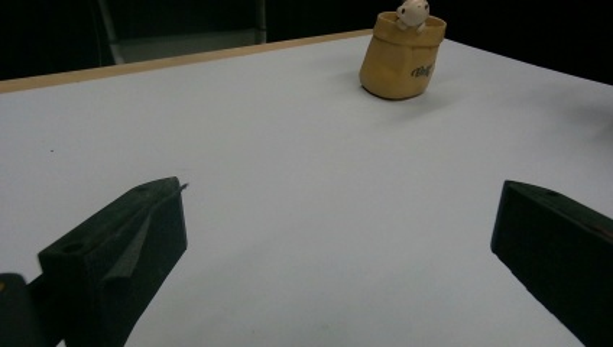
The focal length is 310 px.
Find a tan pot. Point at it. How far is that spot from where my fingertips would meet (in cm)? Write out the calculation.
Where the fingertips would meet: at (335, 191), depth ≈ 11.2 cm
Tan pot: at (396, 70), depth ≈ 32.9 cm
Ahead = object depth − fingertip depth = 32.9 − 11.2 = 21.7 cm
Right of the fingertips ≈ 8.6 cm
Down from the fingertips ≈ -11.5 cm
Total distance = √(ahead² + right² + down²) = √(21.7² + 8.6² + (-11.5)²) = 26.0 cm
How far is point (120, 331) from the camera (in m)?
0.063
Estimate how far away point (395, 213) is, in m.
0.208
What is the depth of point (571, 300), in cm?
6.5
